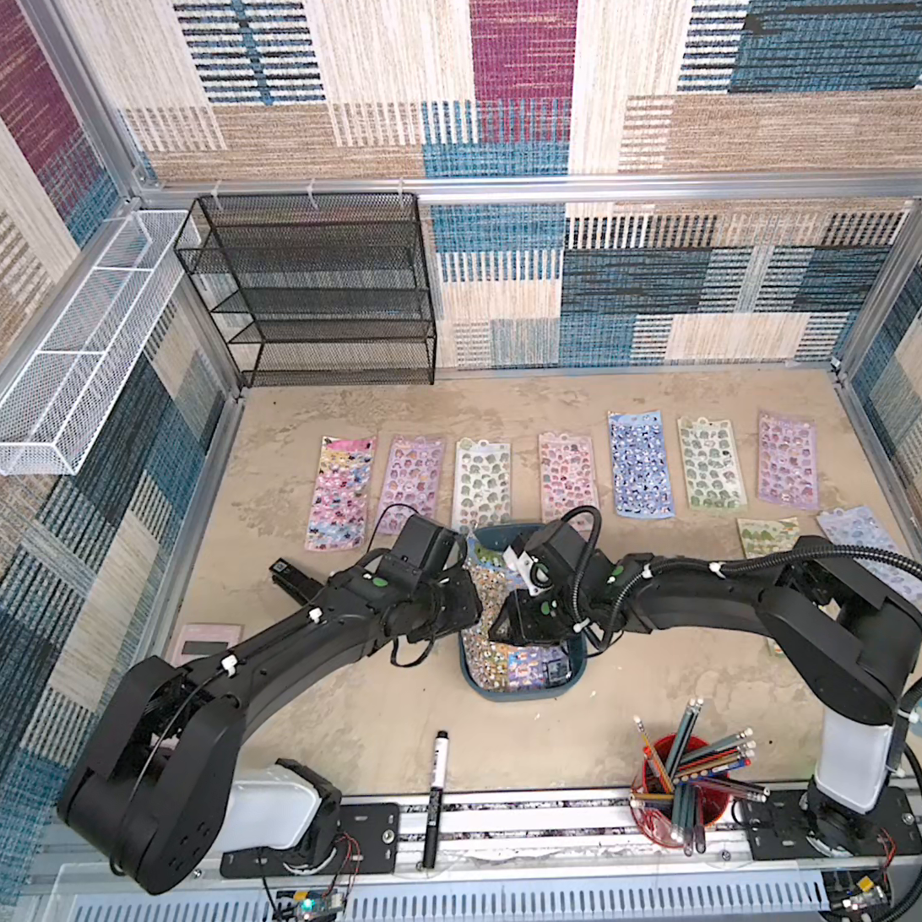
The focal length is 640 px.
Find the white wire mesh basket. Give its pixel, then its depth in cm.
(57, 406), 72.8 cm
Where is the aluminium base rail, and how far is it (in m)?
(591, 843), 0.751 m
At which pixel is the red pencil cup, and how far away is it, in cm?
(681, 788), 72.4 cm
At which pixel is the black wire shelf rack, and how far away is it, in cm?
(296, 289), 112.1 cm
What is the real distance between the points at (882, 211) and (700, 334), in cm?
35.0
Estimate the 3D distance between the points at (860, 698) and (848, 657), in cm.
3.3
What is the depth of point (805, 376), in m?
1.225
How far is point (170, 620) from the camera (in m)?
0.951
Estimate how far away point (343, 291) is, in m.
1.120
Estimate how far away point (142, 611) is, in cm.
96.2
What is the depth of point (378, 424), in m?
1.158
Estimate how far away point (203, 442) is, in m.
1.172
